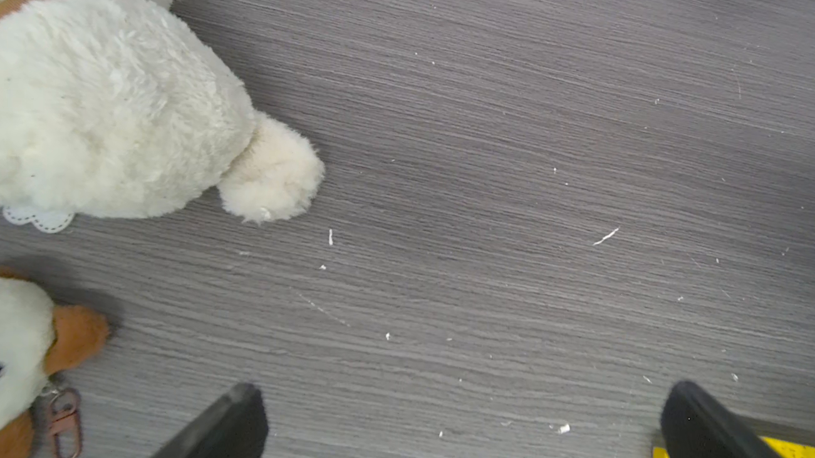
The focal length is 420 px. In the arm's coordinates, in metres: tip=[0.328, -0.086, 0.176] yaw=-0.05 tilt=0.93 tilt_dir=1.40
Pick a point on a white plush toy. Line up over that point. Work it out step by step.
White plush toy: pixel (63, 99)
Where the gripper would land: (406, 396)
Offset right in the image ≈ -0.157 m
Offset up in the image ≈ 0.107 m
Image right, in the arm's axes = (cos(yaw), sin(yaw)) = (cos(-0.05), sin(-0.05)) = (0.999, -0.050)
Image up, in the arm's axes = (-sin(yaw), cos(yaw)) = (0.050, 0.999)
Move = offset right × image right + offset up × image up = -0.157 × (0.999, -0.050) + 0.107 × (0.050, 0.999) = (-0.151, 0.115) m
New position = tip + move = (0.328, -0.086) + (-0.151, 0.115) = (0.177, 0.029) m
Length of the move = √((-0.151)² + 0.115²) = 0.190 m
Lined up before moving (within 0.02 m)? 0.190 ≥ 0.02, so no
